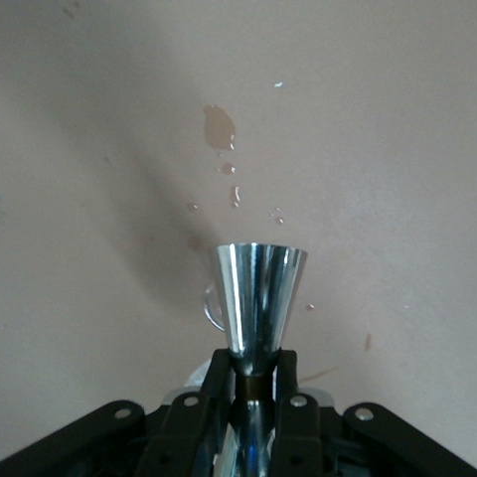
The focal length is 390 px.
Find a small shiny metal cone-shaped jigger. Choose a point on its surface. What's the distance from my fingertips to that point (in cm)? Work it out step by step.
Where the fingertips would meet: at (254, 388), depth ~ 16.4 cm
Small shiny metal cone-shaped jigger: at (256, 275), depth ~ 13.8 cm
Ahead = object depth - fingertip depth = 13.8 - 16.4 = -2.6 cm
Right of the fingertips ~ 0.3 cm
Down from the fingertips ~ -5.0 cm
Distance = sqrt(ahead**2 + right**2 + down**2) = sqrt((-2.6)**2 + 0.3**2 + (-5.0)**2) = 5.6 cm
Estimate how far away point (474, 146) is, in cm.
31.3
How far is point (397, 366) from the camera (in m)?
0.389
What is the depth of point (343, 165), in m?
0.312
